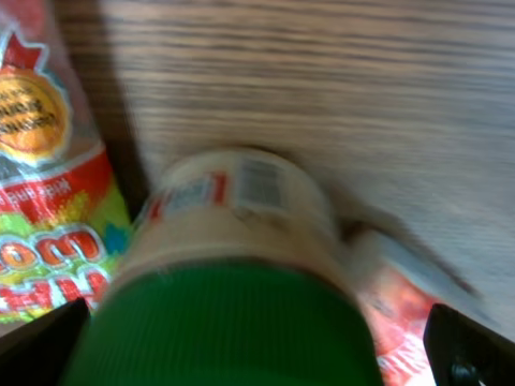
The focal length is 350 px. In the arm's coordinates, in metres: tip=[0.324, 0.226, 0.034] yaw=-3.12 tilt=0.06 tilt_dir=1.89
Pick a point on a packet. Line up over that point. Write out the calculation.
Packet: at (23, 220)
Where the gripper would land: (256, 226)
Error right in the picture ≈ -0.068 m
Error up in the picture ≈ 0.021 m
Picture right, in the arm's axes = (cos(yaw), sin(yaw)) = (cos(-3.12), sin(-3.12)) = (-1.000, -0.022)
Picture up, in the arm's axes = (-sin(yaw), cos(yaw)) = (0.022, -1.000)
Move = error right · picture right + error up · picture up = -0.068 · (-1.000, -0.022) + 0.021 · (0.022, -1.000) = (0.068, -0.020) m
New position = tip + move = (0.324, 0.226) + (0.068, -0.020) = (0.392, 0.206) m
Distance to move = √(0.068² + (-0.020)²) = 0.071 m
Lined up already (within 0.02 m)? 0.071 ≥ 0.02, so no
